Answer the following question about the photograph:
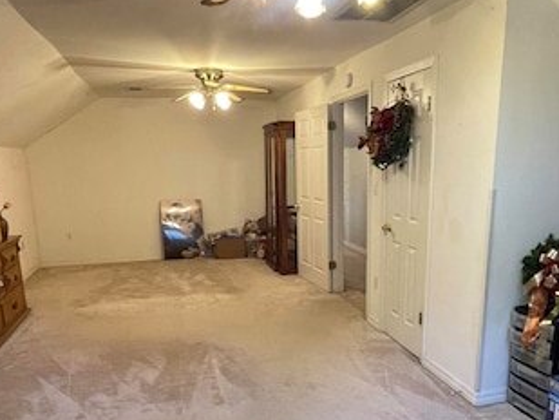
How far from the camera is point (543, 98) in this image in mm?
2574

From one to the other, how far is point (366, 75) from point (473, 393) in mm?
2682

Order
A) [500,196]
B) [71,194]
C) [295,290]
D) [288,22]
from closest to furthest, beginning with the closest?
[500,196]
[288,22]
[295,290]
[71,194]

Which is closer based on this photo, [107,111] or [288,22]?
[288,22]

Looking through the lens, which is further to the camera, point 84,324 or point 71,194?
point 71,194

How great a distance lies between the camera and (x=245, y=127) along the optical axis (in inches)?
286

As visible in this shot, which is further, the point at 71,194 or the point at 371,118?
the point at 71,194

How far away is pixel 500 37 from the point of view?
2523 mm

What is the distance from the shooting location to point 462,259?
111 inches

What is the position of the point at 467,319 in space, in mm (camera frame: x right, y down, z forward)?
(1140, 670, 2750)

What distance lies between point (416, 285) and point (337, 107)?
2268 mm

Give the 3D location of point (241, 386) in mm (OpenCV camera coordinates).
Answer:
(-235, 1148, 2969)

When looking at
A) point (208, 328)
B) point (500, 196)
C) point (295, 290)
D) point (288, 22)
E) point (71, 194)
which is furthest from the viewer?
point (71, 194)

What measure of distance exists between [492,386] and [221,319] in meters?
2.43

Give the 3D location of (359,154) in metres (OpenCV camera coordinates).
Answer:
(1.21, -0.76, 7.16)

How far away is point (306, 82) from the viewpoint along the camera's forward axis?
564cm

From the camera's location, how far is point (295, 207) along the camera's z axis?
611cm

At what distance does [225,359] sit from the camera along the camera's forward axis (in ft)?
11.2

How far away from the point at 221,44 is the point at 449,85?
5.76ft

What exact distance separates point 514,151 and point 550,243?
1.82ft

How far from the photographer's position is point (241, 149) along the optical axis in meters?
7.26

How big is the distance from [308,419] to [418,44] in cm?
251

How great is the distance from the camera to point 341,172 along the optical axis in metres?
5.11
